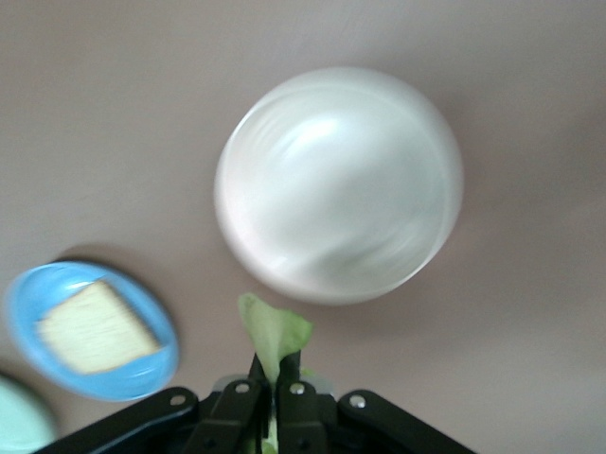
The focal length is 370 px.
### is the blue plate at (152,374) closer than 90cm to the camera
Yes.

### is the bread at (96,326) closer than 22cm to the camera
No.

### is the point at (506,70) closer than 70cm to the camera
Yes.

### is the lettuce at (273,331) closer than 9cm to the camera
No.

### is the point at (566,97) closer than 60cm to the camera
Yes.

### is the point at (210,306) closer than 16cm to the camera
No.

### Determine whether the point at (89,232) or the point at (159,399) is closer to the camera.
The point at (159,399).

